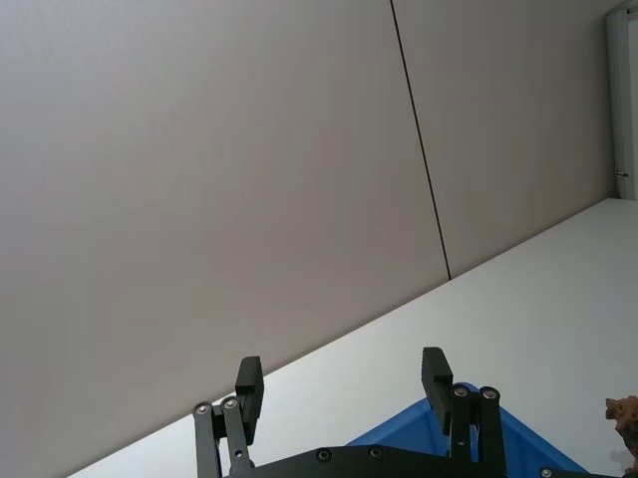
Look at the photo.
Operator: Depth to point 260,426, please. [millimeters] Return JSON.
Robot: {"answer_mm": 482}
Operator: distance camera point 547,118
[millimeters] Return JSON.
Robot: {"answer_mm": 710}
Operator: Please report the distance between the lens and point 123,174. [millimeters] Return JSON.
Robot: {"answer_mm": 467}
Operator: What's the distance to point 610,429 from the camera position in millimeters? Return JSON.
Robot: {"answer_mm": 357}
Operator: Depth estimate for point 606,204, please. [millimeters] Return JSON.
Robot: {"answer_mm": 790}
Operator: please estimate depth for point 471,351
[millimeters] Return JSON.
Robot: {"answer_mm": 507}
